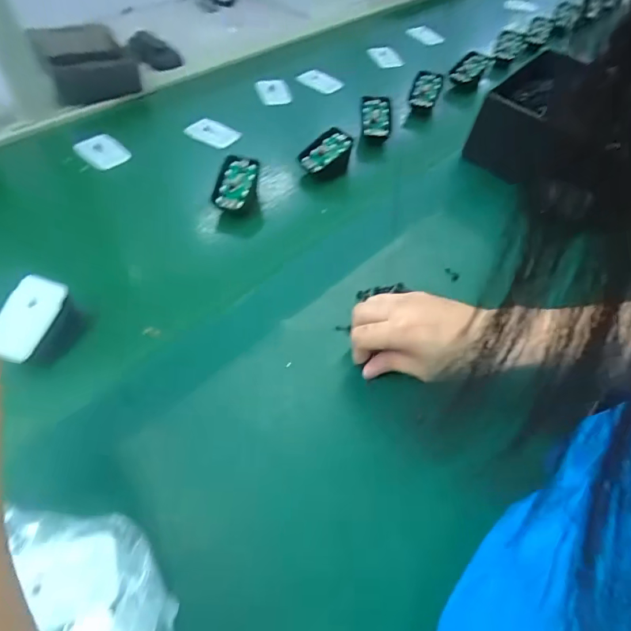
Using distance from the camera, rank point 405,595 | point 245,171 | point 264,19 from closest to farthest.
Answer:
point 405,595, point 245,171, point 264,19

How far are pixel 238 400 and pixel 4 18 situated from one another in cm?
52.2

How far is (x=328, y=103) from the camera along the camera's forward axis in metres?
0.68

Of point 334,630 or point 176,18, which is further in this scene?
point 176,18

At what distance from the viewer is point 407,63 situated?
773 millimetres

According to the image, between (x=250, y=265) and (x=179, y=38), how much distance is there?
0.52 metres

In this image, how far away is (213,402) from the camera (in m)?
0.35

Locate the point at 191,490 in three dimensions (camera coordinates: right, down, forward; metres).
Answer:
(-0.095, 0.135, 0.322)

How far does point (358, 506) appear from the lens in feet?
1.04

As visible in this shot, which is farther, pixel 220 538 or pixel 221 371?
pixel 221 371

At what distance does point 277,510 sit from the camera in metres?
0.32

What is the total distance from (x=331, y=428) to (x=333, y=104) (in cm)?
55.4

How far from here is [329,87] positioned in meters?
0.68

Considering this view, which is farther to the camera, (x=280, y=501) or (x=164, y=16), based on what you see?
(x=164, y=16)

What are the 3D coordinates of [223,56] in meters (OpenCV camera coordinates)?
(-0.190, -0.535, 0.878)

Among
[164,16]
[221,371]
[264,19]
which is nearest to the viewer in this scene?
[221,371]

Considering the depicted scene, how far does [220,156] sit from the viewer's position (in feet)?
1.90

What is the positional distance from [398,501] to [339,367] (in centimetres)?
11.6

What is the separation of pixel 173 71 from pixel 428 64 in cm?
50.8

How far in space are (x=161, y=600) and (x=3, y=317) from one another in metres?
0.26

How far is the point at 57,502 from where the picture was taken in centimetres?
29.5

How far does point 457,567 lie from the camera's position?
0.945ft

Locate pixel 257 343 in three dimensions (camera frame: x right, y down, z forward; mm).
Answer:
(-53, 26, 385)
